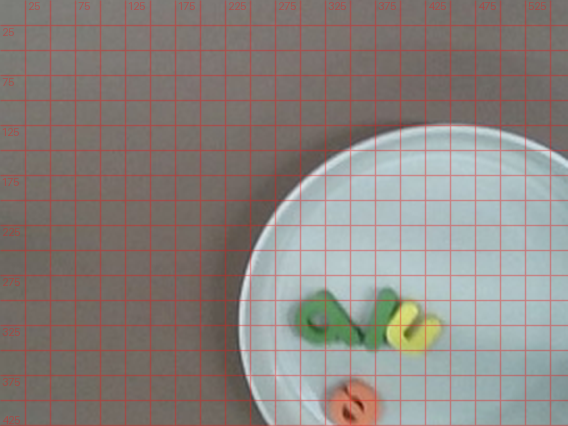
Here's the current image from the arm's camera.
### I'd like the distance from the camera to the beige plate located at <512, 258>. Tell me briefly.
40.7 centimetres or so.

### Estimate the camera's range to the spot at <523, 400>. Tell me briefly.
Looks like 42.2 centimetres.

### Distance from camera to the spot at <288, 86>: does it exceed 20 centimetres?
Yes

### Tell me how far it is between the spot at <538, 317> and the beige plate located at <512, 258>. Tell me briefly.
It comes to 3.3 centimetres.

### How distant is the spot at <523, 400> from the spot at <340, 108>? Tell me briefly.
Roughly 17.7 centimetres.

